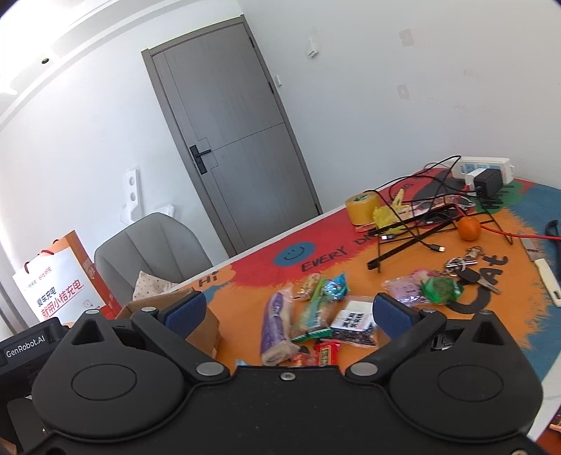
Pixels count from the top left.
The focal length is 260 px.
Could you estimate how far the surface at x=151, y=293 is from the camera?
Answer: about 90.0 cm
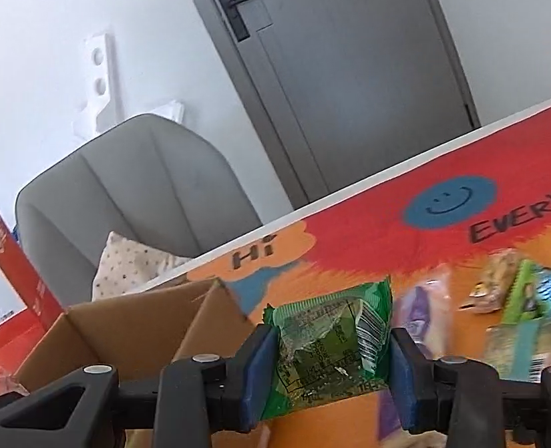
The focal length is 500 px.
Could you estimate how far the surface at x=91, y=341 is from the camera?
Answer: about 36.5 cm
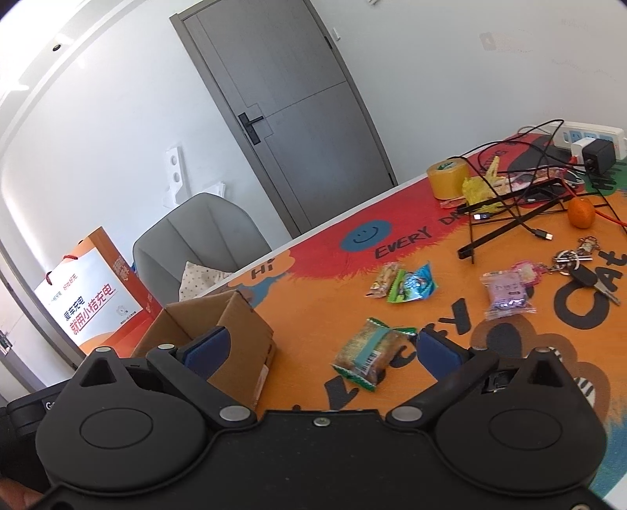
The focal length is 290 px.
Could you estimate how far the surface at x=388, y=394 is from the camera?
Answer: about 24.5 cm
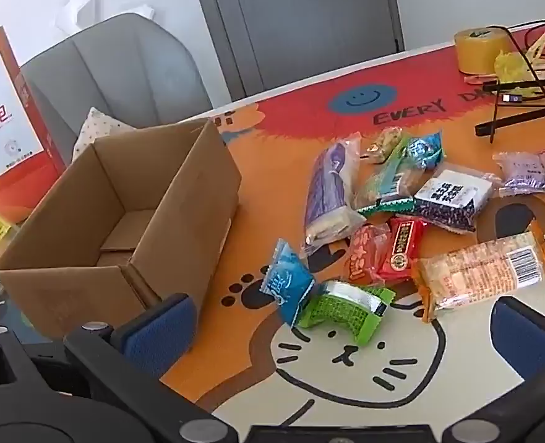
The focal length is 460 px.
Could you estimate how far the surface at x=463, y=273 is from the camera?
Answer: about 29.1 cm
